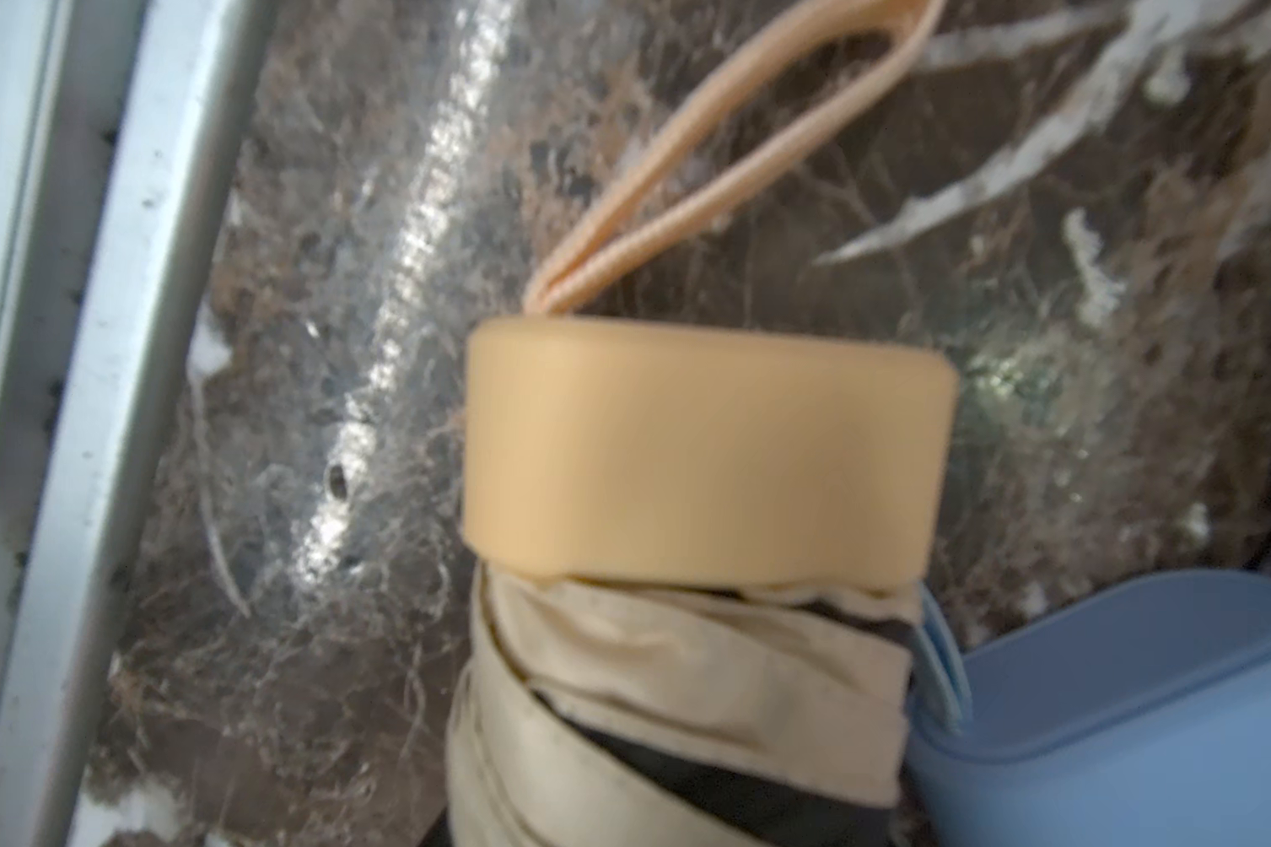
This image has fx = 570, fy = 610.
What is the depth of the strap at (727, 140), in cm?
6.8
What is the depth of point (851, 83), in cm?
7.2
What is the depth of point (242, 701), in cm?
9.0
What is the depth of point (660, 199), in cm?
7.4
